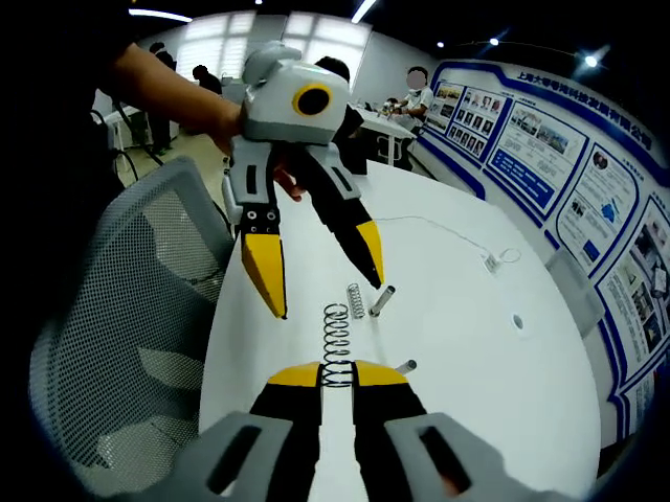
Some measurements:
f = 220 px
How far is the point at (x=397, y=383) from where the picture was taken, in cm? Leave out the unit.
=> 7.6
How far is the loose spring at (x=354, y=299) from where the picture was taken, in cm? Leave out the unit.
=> 30.4
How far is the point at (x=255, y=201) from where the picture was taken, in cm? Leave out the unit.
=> 12.5
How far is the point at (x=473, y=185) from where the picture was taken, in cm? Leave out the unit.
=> 251.2
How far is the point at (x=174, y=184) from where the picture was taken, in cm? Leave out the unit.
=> 20.8
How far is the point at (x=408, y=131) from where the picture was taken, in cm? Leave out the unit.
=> 201.6
